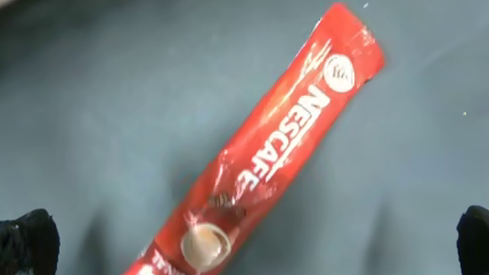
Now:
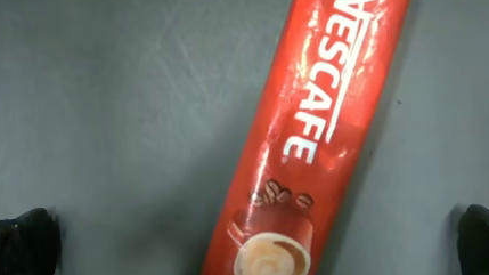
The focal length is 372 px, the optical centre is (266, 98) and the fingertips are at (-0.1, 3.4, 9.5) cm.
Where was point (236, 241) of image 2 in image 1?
[189, 223]
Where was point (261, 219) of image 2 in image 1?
[210, 214]
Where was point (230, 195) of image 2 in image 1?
[191, 195]
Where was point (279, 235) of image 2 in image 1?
[218, 228]
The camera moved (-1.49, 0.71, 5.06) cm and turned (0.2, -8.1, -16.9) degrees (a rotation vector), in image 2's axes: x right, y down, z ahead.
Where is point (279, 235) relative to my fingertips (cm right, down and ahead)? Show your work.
Same point in image 1: (218, 228)
Lens distortion: small
Corrected for the turn = (218, 228) rotated by (-0.2, 8.1, 16.9) degrees = (235, 216)
Shift in x = 235 − 279 = -44 px
Pixels from centre = 235 − 266 = -31 px
Depth = (focal length × move right − pixels from centre × move ahead) ÷ shift = (372 × (-1.49) − (-31) × 5.06) ÷ (-44) = (-554.28 − (-156.86)) ÷ (-44) = -397.42 ÷ (-44) = 9.0 cm
Right of the camera = (x − centre x) × depth ÷ focal length = (279 − 266) × 9.0 ÷ 372 = 0.3 cm
Down from the camera = (y − centre y) × depth ÷ focal length = (235 − 98) × 9.0 ÷ 372 = 3.3 cm
From the fingertips = (right, down, depth) − fingertips = (0.3, 3.3, 9.0) − (-0.1, 3.4, 9.5) = (0.4, -0.1, -0.5) cm
Between the fingers? yes
